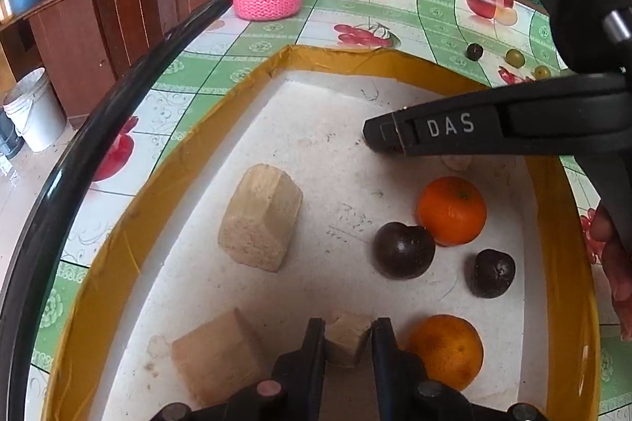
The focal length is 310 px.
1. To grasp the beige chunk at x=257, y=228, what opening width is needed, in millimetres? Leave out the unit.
28
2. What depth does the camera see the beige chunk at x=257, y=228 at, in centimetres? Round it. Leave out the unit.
11
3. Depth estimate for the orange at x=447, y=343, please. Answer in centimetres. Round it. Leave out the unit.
11
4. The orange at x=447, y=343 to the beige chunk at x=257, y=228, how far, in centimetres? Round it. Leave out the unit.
8
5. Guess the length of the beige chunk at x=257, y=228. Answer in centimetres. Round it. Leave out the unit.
4
